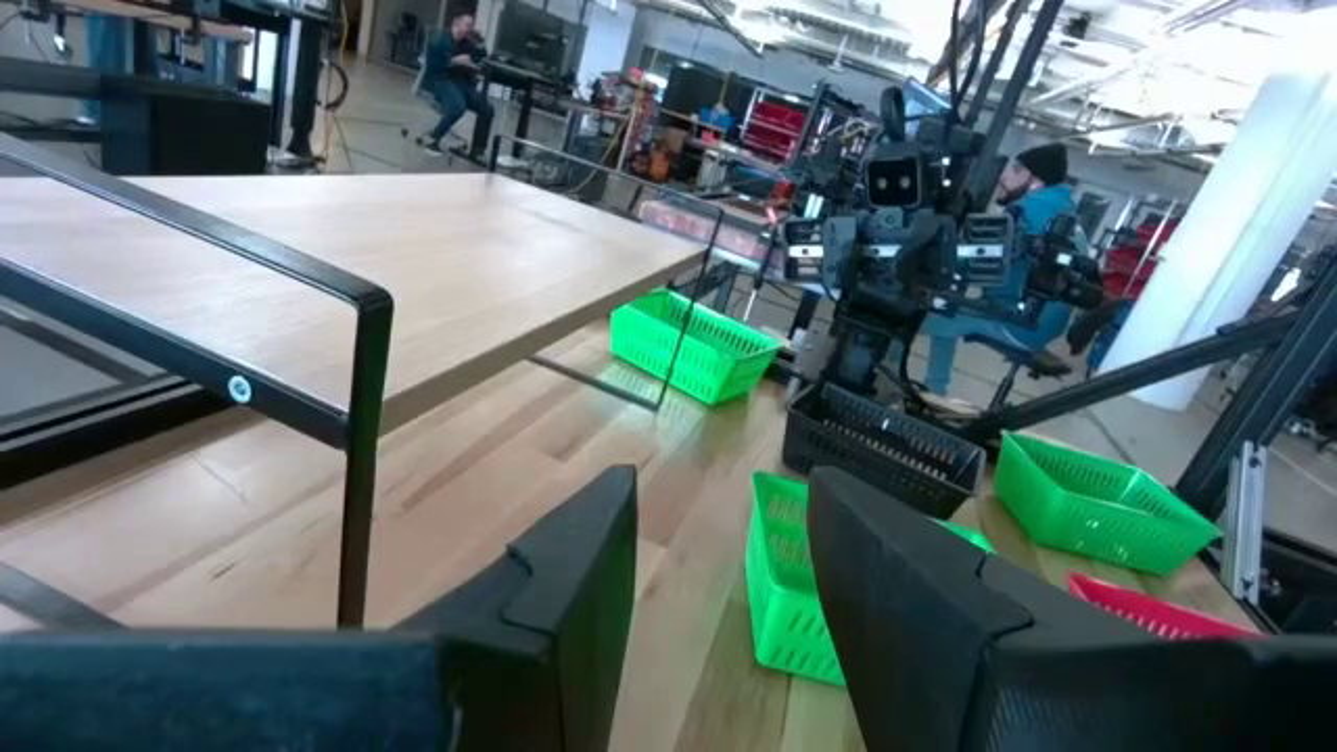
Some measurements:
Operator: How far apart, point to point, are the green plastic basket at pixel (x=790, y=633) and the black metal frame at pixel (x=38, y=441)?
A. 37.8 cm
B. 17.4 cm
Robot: A. 37.8 cm
